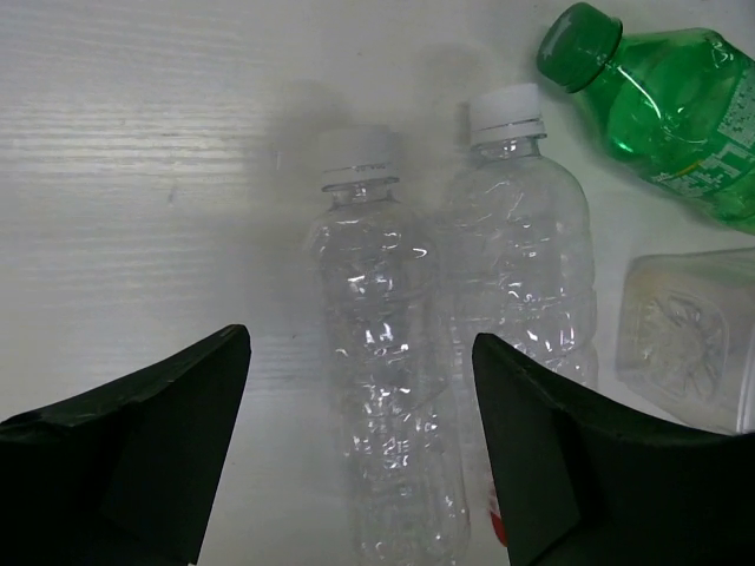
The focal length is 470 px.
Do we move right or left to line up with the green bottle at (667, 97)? Right
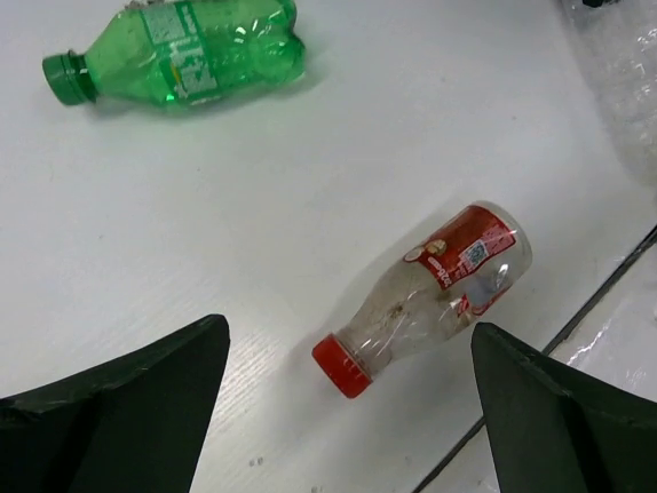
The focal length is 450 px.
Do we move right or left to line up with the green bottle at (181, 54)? Left
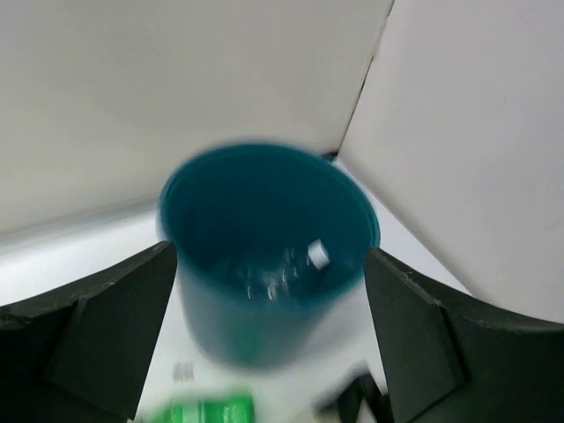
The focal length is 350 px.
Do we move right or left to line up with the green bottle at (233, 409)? Left
